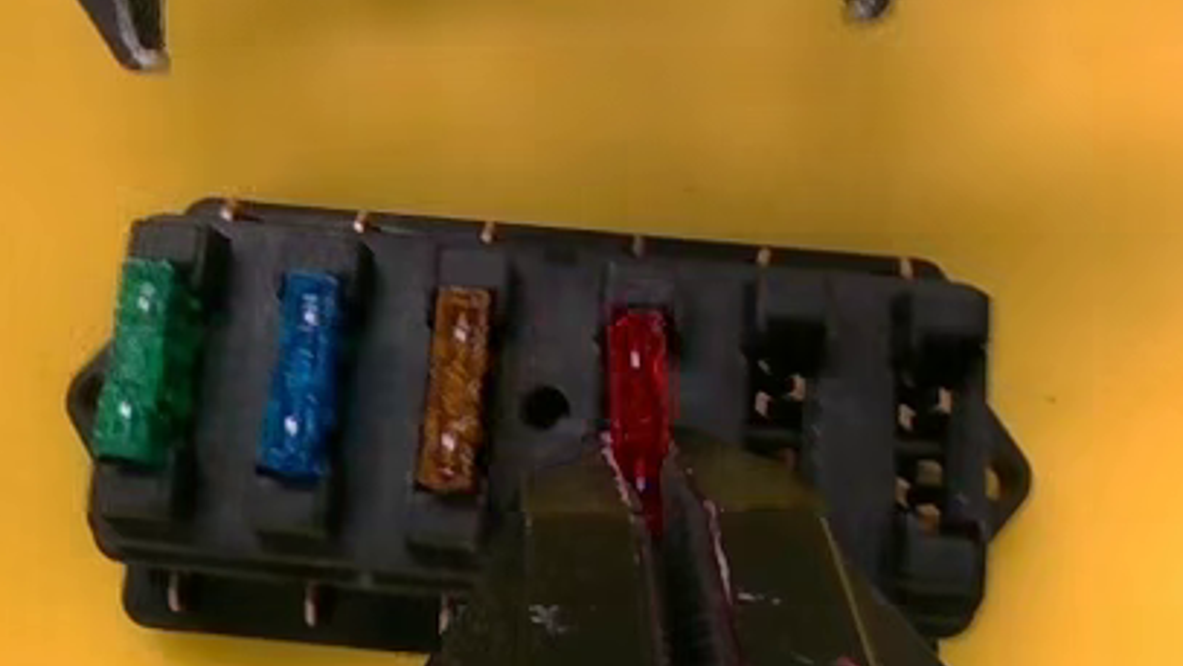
What does the green fuse at column 149, row 359 measure lengthwise? (in cm) 2.2 cm.
how far is it the green fuse at column 149, row 359 to the orange fuse at column 454, row 382
(in cm) 3.1 cm.
The blue fuse at column 297, row 376 to the red fuse at column 638, row 376, how far? (in cm) 3.5 cm.
